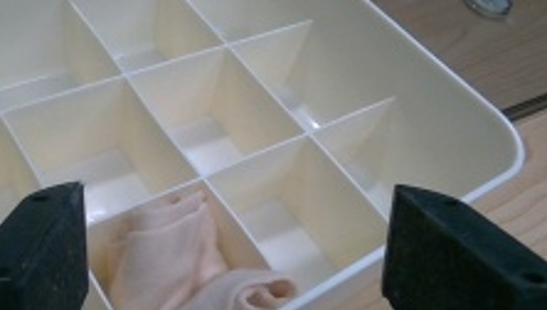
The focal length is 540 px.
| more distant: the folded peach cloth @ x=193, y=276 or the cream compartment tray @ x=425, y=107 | The cream compartment tray. |
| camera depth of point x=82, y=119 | 10 inches. |
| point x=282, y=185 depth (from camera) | 11 inches. |
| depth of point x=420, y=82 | 10 inches. |
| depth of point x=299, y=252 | 10 inches. |
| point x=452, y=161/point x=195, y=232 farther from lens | Point x=452, y=161. |
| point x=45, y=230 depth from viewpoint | 3 inches. |
